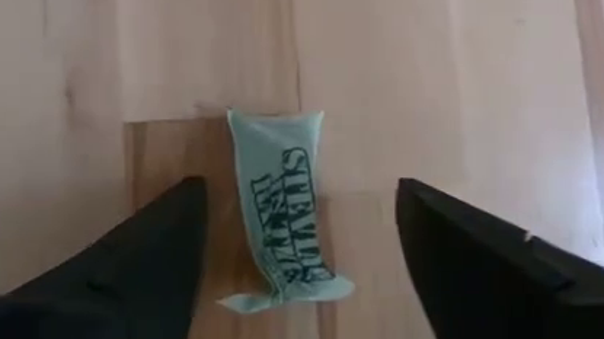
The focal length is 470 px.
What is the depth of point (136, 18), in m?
0.111
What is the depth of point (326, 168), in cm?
11.8
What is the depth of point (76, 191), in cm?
10.4
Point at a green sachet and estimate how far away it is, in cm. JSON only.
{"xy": [281, 211], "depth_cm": 10.9}
